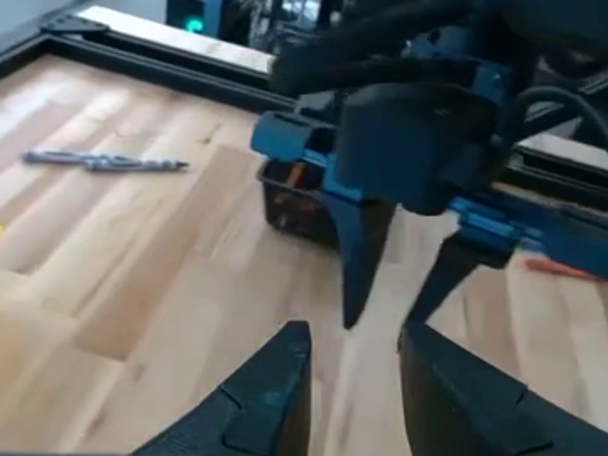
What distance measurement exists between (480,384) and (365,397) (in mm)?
295

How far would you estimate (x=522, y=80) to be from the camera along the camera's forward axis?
0.760 feet

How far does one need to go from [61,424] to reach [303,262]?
21.7 cm

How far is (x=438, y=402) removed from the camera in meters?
0.08

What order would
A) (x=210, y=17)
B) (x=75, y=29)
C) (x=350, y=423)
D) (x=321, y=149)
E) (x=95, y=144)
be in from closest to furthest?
1. (x=321, y=149)
2. (x=350, y=423)
3. (x=95, y=144)
4. (x=75, y=29)
5. (x=210, y=17)

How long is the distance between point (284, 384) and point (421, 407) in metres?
0.03

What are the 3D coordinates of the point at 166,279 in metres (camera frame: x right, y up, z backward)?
(-0.102, -0.038, -0.405)

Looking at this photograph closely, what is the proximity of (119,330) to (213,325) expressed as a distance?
6.2 cm

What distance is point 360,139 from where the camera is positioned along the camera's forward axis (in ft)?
0.67

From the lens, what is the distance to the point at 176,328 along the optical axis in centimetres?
37.0

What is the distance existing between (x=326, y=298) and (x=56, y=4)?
327.8cm

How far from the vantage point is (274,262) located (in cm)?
44.2

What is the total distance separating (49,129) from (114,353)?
28.4 cm

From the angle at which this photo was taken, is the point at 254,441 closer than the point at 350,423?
Yes

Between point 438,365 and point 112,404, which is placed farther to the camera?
point 112,404

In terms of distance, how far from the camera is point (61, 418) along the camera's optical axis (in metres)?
0.30

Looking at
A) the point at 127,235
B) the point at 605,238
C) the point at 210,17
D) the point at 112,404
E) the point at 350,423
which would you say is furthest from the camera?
the point at 210,17

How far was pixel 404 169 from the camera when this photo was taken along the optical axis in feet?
0.66

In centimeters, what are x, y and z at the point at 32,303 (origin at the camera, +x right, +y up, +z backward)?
(-18.1, -5.0, -36.3)

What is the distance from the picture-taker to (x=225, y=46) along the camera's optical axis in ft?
2.50

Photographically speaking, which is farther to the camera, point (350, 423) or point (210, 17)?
point (210, 17)

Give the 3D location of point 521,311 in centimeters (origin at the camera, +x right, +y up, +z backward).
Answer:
(18.3, -7.1, -45.5)

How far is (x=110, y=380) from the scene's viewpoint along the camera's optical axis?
0.33 metres
